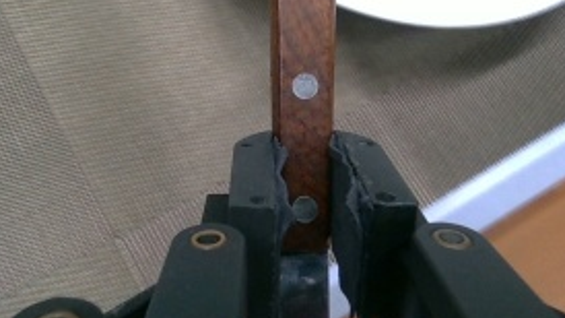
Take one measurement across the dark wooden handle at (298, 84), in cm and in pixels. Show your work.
Actual size ≈ 1.3 cm
Opposite edges: (273, 84), (333, 84)
Apparent size = 333 − 273 = 60 px
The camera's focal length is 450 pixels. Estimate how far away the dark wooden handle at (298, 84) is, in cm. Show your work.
Distance from the camera = focal length × actual size ÷ apparent size = 450 × 1.3 ÷ 60 = 9.8 cm
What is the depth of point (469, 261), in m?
0.067
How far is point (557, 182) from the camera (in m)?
0.189
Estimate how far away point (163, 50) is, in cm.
19.5
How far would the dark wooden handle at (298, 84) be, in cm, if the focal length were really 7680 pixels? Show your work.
Distance from the camera = focal length × actual size ÷ apparent size = 7680 × 1.3 ÷ 60 = 166.4 cm
